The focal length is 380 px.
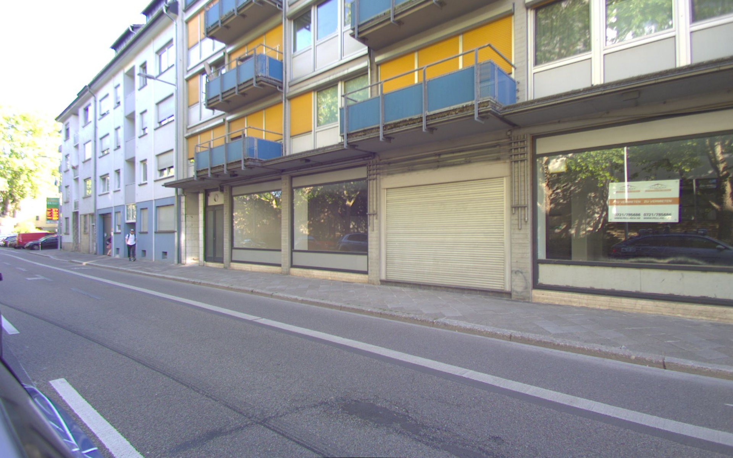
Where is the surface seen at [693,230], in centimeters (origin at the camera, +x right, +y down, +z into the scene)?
(1452, 13, 1664)

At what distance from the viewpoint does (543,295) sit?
7700 mm

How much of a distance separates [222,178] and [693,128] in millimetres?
13794

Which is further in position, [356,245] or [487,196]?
[356,245]

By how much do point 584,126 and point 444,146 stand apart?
9.66 ft

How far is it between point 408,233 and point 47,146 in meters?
95.0

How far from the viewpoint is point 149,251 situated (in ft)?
70.7

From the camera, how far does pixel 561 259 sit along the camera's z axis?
7504 millimetres

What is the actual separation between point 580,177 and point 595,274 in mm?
5813

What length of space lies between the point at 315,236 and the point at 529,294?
12.9 meters

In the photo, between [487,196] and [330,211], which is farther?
[330,211]

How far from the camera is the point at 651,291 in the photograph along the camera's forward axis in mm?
6562

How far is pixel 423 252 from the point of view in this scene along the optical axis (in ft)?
31.5

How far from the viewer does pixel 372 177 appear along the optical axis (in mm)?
10542

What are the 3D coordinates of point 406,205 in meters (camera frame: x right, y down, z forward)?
(1.19, -0.56, 9.96)

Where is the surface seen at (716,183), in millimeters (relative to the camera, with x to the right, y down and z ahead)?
(11556, -1382, 12376)

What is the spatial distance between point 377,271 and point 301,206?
4386 mm

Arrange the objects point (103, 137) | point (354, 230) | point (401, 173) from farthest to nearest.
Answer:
point (103, 137), point (354, 230), point (401, 173)

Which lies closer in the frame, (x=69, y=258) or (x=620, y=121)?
(x=620, y=121)

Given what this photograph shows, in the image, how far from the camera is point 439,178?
9.26 meters

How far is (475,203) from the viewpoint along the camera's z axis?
867 cm

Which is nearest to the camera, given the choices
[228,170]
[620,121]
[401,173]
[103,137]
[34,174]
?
[620,121]

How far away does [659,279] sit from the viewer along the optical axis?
21.3ft
